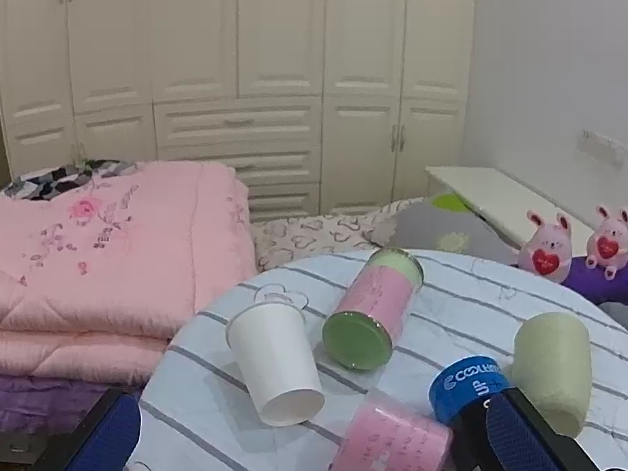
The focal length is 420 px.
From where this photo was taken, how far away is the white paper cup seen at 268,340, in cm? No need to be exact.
Approx. 33 centimeters
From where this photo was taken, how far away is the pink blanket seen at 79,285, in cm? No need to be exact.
Approx. 76 centimeters
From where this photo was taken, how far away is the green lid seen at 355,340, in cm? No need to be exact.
Approx. 36 centimeters
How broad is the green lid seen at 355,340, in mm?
Approx. 65 millimeters
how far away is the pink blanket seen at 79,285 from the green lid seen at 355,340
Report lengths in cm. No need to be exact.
Approx. 64 centimeters
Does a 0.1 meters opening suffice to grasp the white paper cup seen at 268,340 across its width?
Yes
